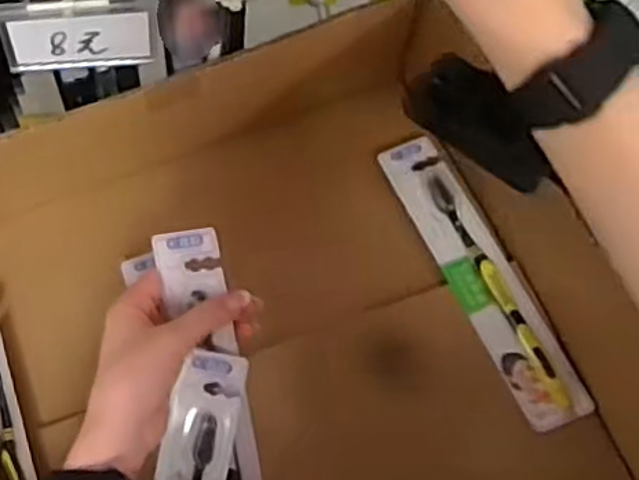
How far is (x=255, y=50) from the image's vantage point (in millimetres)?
572

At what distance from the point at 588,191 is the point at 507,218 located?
271 millimetres

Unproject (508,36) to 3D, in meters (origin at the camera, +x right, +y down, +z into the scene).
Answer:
(0.067, -0.075, 0.318)

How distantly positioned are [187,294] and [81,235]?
0.194 meters

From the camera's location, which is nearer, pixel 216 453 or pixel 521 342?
pixel 216 453

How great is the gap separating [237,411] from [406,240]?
0.669 ft

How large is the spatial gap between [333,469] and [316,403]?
48 mm

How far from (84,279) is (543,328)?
348mm

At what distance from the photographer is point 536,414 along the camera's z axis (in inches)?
22.75

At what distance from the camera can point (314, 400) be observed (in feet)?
1.921

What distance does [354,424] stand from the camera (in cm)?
57.9

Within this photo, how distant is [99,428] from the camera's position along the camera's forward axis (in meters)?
0.420

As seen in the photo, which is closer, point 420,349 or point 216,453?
point 216,453

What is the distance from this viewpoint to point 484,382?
58.5 centimetres

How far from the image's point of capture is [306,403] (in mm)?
585

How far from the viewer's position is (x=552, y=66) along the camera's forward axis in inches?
12.65

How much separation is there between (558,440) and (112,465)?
30.6 cm

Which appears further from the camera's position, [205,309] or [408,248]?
[408,248]

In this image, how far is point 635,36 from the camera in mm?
340

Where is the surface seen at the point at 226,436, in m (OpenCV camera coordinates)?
(-0.058, 0.123, 0.496)

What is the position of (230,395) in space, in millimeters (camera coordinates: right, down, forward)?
(-56, 96, 494)
